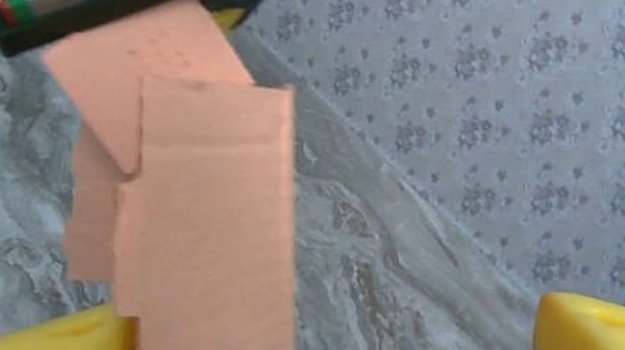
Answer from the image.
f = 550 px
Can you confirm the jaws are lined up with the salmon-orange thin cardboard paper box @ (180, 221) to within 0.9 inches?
Nope
